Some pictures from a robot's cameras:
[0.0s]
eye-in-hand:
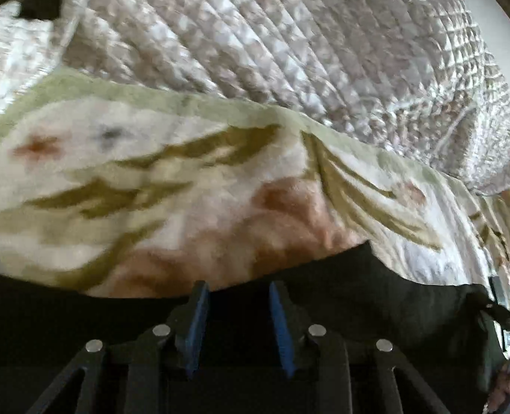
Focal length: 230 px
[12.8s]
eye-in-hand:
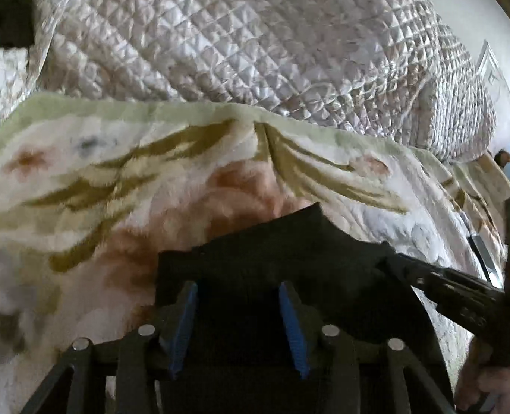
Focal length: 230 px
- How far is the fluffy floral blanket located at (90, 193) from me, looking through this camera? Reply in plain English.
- Around 0.163m.
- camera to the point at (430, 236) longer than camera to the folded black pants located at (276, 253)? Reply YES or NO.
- YES
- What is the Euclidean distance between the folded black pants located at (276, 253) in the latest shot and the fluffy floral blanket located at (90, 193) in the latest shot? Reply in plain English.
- Somewhere around 0.164m.
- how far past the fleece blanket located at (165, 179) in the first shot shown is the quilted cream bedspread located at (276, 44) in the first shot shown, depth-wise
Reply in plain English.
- My estimate is 0.113m.
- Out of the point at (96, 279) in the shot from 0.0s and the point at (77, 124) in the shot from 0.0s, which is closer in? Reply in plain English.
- It's the point at (96, 279) in the shot from 0.0s.
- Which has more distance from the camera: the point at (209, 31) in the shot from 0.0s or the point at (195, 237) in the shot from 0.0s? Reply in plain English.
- I think the point at (209, 31) in the shot from 0.0s.
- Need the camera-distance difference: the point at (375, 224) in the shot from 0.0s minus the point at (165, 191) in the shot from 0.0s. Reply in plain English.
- 0.057m behind.
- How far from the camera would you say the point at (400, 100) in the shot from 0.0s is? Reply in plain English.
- That's 0.319m.
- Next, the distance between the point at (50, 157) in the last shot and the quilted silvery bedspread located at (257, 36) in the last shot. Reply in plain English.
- Looks like 0.357m.
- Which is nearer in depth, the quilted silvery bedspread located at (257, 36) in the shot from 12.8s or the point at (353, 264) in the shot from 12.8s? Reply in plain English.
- Looks like the point at (353, 264) in the shot from 12.8s.
